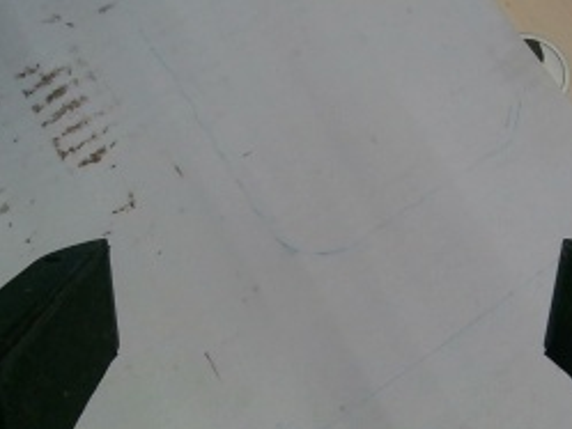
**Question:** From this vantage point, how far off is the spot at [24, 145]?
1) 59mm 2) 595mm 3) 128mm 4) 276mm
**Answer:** 4

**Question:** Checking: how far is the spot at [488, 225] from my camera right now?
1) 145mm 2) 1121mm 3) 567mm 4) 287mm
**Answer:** 4

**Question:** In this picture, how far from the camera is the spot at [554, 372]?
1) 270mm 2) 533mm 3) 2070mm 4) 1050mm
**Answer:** 1

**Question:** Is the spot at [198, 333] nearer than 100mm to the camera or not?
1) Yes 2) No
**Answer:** 2

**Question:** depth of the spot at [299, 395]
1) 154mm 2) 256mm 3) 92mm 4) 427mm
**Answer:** 2

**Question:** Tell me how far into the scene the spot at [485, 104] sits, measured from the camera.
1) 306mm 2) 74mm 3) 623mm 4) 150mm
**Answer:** 1

